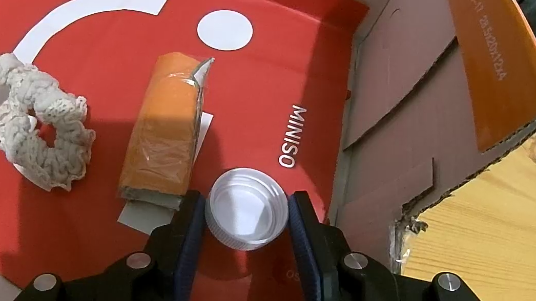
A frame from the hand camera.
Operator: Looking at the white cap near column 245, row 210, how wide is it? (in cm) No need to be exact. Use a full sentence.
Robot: A grasp on the white cap near column 245, row 210 requires a jaw opening of about 3 cm.
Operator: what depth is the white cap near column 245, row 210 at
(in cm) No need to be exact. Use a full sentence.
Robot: Looking through the camera, the white cap near column 245, row 210 is about 12 cm away.
